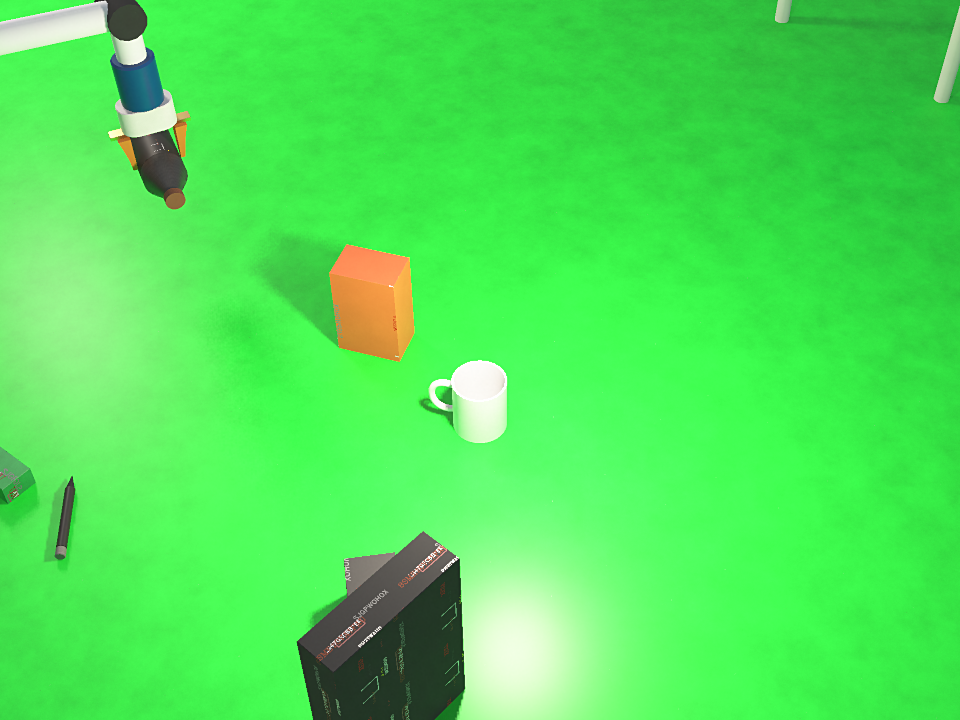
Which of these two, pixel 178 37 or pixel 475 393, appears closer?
pixel 475 393

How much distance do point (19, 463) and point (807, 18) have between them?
5.792ft

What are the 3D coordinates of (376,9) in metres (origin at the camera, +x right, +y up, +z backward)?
(-0.214, 0.726, -2.706)

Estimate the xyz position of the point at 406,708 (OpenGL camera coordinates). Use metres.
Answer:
(-0.085, -0.402, -1.508)

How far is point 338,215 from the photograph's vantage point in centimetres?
225.1

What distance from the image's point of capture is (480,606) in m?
1.70

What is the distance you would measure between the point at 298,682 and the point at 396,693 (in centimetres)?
21.2

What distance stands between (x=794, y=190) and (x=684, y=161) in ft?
0.66

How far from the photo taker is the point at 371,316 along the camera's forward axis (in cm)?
195.3

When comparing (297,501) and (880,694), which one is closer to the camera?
(880,694)

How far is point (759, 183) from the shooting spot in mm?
2296

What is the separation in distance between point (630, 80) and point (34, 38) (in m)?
1.18

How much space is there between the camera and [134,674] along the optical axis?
64.53 inches

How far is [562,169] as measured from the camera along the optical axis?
2.33 m

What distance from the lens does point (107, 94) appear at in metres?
2.51

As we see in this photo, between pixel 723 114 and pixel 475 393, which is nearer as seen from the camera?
pixel 475 393

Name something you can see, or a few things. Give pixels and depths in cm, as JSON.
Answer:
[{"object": "mug", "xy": [476, 413], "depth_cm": 184.7}]

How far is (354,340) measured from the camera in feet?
6.58
